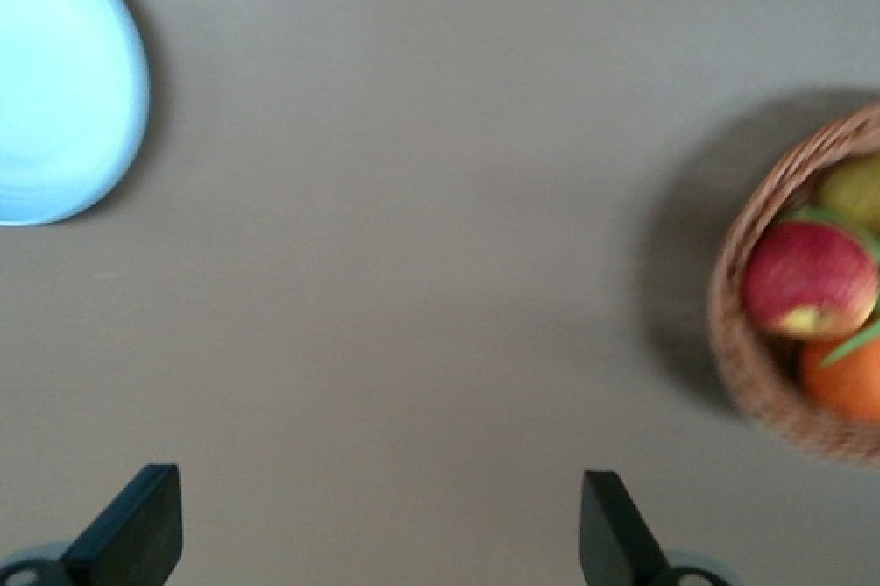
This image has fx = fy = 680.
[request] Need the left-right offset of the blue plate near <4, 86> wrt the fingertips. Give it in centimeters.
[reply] 27.6 cm left.
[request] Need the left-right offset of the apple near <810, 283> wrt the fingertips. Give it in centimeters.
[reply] 23.3 cm right.
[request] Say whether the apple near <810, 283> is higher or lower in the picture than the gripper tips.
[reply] Higher.
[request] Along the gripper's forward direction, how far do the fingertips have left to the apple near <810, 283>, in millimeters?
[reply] 229 mm.
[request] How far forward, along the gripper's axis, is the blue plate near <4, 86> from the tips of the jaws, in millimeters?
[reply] 308 mm.
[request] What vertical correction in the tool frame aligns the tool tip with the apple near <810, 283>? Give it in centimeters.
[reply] 2.4 cm up.
